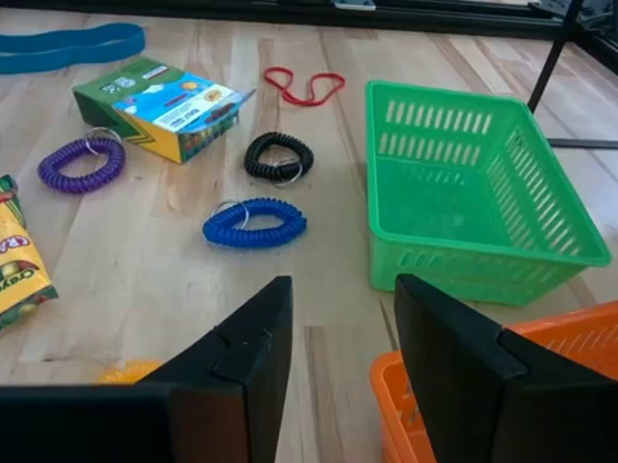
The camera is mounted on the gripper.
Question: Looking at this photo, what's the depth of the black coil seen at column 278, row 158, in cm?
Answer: 31.3 centimeters.

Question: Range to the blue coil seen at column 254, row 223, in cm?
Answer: 26.2 centimeters.

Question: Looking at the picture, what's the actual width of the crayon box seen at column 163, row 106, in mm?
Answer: 108 millimeters.

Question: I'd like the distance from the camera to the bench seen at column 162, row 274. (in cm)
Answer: 23.1 centimeters.

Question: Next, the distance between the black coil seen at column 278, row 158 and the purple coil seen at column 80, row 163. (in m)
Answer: 0.136 meters.

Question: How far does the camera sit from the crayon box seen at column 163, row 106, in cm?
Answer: 29.9 centimeters.

